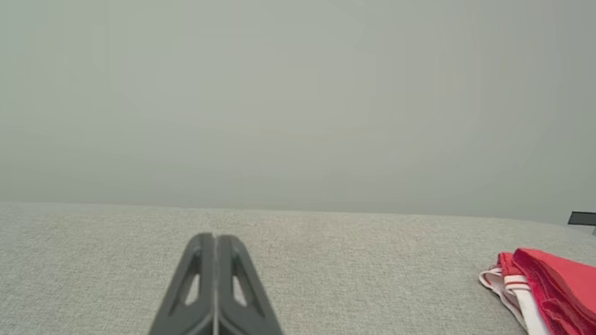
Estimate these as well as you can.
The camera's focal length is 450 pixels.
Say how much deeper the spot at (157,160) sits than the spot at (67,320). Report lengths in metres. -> 0.404
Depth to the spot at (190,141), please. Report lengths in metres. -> 0.677
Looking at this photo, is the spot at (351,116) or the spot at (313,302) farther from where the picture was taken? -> spot at (351,116)
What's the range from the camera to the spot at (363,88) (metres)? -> 0.637
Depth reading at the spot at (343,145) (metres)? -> 0.669
